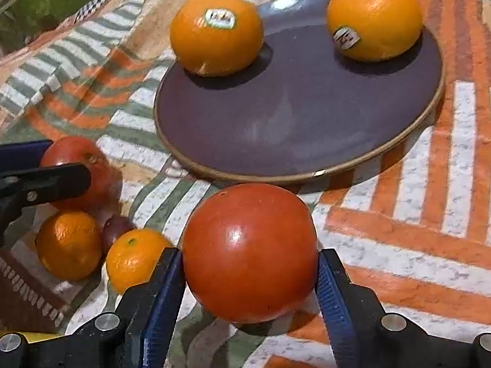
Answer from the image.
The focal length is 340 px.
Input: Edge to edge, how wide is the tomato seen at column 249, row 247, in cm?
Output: 4.4 centimeters
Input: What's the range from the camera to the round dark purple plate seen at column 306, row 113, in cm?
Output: 19.5 centimeters
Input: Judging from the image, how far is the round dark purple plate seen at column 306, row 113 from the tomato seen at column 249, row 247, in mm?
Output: 118 millimeters
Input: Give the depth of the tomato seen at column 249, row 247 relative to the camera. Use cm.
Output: 9.8 centimeters
